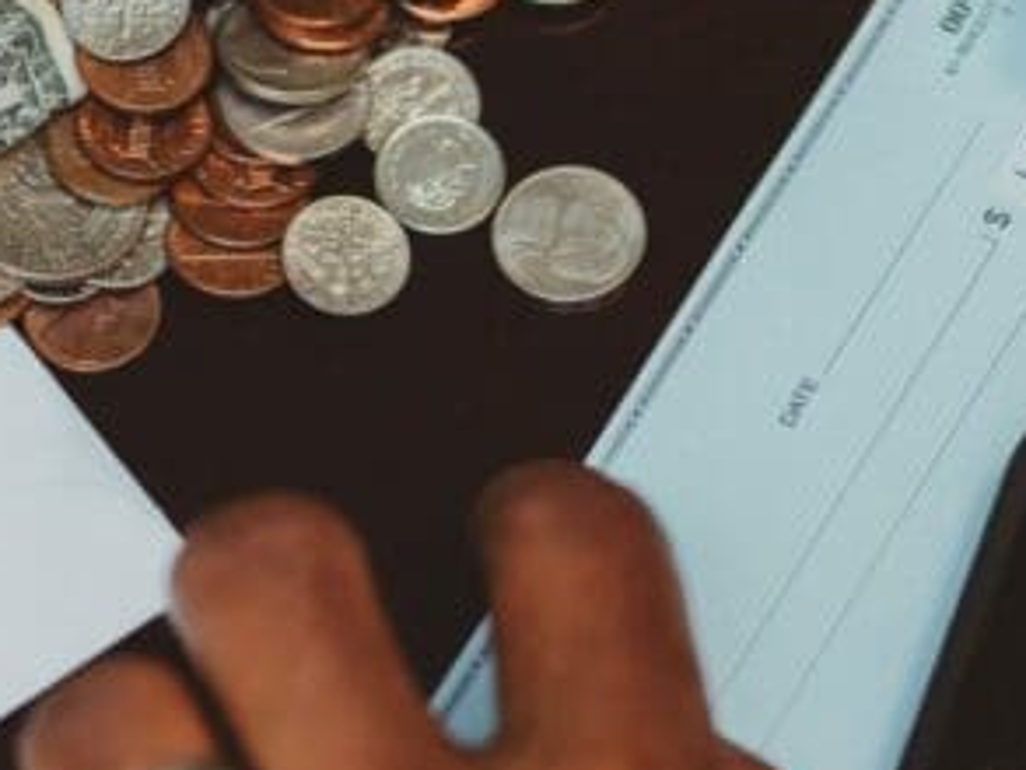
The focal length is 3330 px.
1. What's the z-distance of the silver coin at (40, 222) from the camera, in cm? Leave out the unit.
44.7
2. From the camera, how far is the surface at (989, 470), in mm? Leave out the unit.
439
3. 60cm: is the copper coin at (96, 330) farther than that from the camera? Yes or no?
No.
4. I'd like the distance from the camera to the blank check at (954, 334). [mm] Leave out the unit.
443
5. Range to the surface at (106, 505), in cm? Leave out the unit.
43.8
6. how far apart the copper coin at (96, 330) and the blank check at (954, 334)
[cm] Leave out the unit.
11.4
